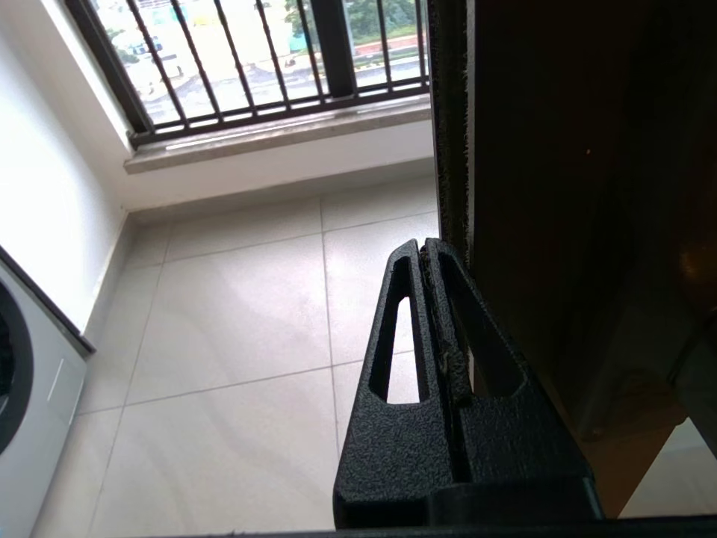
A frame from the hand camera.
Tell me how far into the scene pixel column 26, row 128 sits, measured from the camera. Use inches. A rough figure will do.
It's 60 inches away.
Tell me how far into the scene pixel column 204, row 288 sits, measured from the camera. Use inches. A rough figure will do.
It's 66 inches away.
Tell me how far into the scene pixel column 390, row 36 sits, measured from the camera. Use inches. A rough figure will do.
It's 68 inches away.
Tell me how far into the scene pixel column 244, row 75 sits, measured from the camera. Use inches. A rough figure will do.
It's 70 inches away.
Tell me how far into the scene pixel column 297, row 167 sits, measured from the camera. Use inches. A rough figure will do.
It's 74 inches away.
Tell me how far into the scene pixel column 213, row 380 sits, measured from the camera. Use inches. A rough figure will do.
It's 56 inches away.
